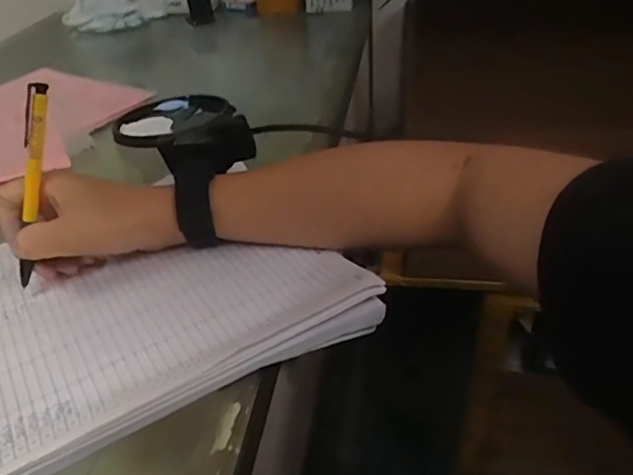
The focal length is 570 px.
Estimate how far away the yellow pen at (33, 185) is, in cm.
37.4
